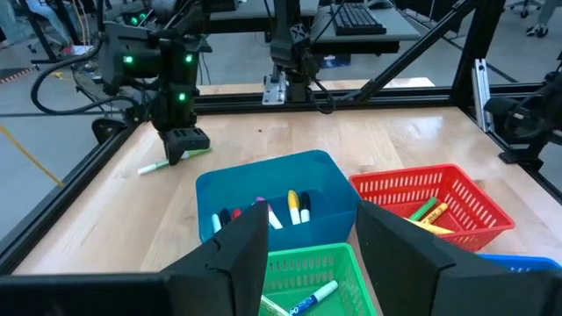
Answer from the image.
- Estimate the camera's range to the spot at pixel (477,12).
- Roughly 52.2 cm
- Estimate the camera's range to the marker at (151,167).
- Roughly 50.1 cm
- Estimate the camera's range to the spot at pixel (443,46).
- Roughly 333.6 cm
